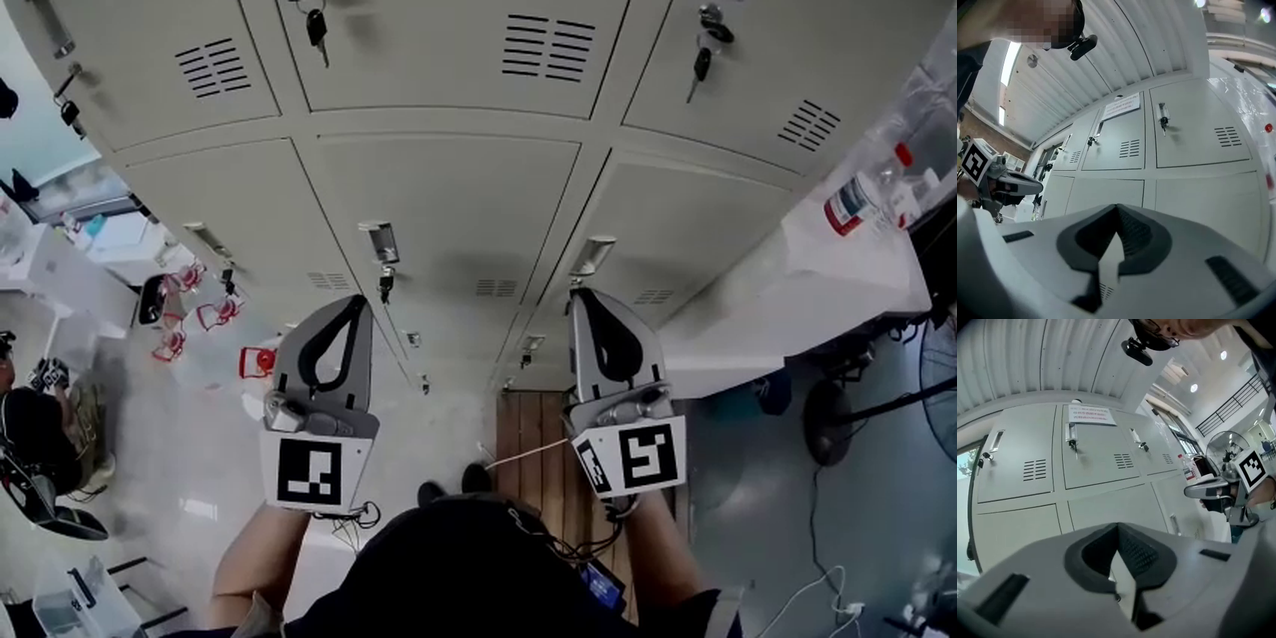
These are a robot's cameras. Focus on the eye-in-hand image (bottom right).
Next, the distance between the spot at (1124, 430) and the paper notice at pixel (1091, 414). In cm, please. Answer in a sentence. Measured point to point, the spot at (1124, 430) and the paper notice at pixel (1091, 414) are 17.3cm apart.
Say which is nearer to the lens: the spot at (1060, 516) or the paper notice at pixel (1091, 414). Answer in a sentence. The nearer to the camera, of the spot at (1060, 516) and the paper notice at pixel (1091, 414), is the spot at (1060, 516).
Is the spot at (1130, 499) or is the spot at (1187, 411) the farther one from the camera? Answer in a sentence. Of the spot at (1130, 499) and the spot at (1187, 411), the more remote from the camera is the spot at (1187, 411).
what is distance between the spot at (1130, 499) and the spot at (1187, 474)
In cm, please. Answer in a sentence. A string stretched from the spot at (1130, 499) to the spot at (1187, 474) would measure 52.1cm.
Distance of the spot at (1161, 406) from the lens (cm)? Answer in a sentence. The camera depth at the spot at (1161, 406) is 352.4cm.
